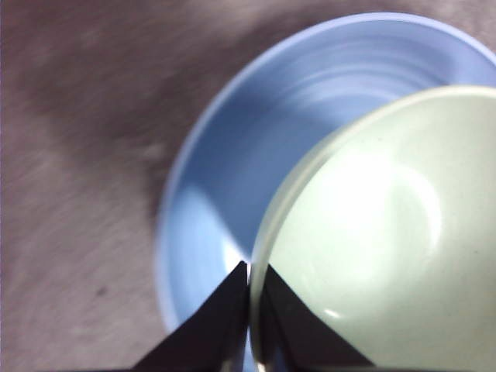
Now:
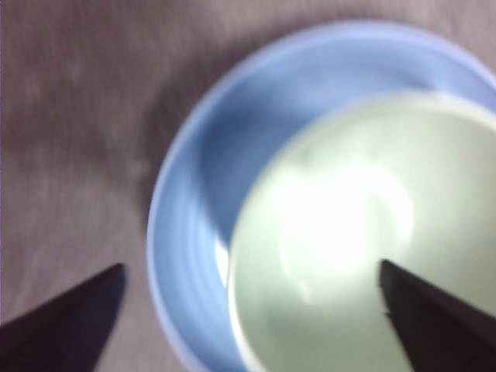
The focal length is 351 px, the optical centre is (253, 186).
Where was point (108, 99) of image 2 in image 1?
[119, 74]
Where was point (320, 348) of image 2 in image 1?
hidden
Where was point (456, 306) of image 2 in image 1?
on the gripper
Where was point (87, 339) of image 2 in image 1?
on the gripper
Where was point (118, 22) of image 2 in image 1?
out of view
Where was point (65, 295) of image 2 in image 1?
on the gripper
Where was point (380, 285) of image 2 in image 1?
on the gripper
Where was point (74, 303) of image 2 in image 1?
on the gripper
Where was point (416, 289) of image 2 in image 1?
on the gripper
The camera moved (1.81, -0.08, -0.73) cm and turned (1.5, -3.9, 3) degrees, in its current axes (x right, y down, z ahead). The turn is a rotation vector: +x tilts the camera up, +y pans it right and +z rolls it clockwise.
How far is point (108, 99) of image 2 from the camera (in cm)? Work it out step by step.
Match in image 1: (119, 74)
Lens distortion: small
Without the rotation = (119, 74) rotated by (-1.5, 3.9, -3) degrees = (141, 93)
Disparity in x = 141 − 108 = 33 px
Pixels from centre = 141 − 253 = -112 px
Depth = (focal length × move right − pixels from centre × move ahead) ÷ disparity = (351 × 1.81 − (-112) × (-0.73)) ÷ 33 = (635.31 − 81.76) ÷ 33 = 553.55 ÷ 33 = 16.8 cm
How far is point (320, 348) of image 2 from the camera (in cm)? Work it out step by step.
Match in image 1: hidden, so can't triangulate
Depth ≈ 16.2 cm
